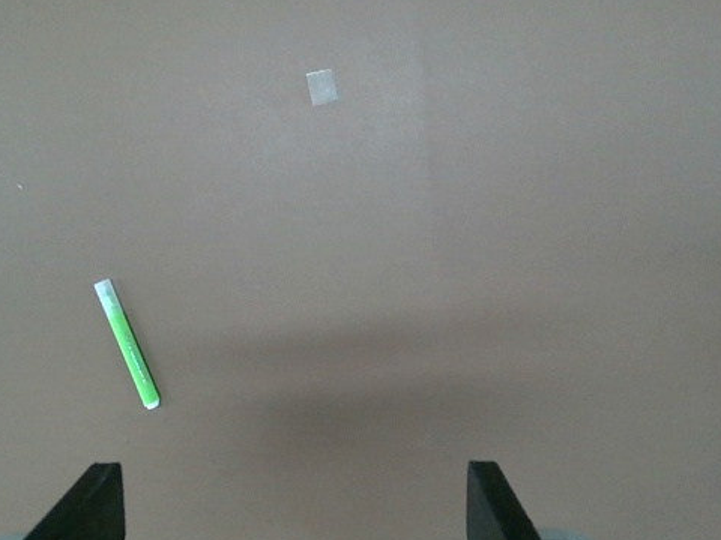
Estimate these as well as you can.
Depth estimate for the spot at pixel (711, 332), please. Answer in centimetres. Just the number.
55.2
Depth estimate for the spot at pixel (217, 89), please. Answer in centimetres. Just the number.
52.7
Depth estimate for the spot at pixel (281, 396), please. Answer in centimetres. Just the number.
56.2
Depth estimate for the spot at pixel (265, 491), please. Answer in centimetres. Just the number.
57.4
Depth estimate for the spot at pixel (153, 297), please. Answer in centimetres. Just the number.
55.2
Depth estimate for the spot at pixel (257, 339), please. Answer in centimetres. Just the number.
55.6
